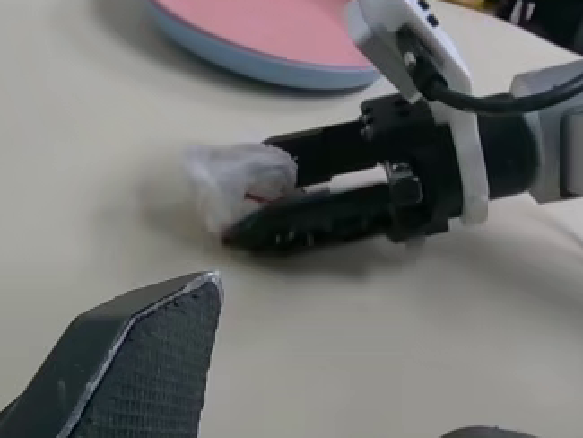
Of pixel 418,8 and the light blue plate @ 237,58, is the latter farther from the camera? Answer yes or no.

yes

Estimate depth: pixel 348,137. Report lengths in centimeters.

32.3 centimeters

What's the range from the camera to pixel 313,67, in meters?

0.440 meters

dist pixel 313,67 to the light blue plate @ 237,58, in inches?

1.8 inches

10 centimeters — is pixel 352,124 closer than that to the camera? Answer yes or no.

no

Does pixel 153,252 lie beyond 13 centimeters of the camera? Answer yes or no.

yes

